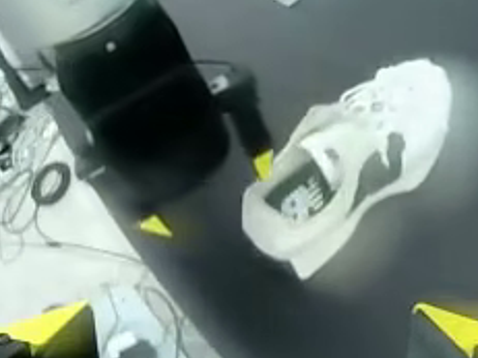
### open gripper how much for the shoe in cm? Write numbers in words.
Twelve centimetres

### how far away is the shoe from the camera in this shot
[cm] Write numbers in words.
Forty centimetres

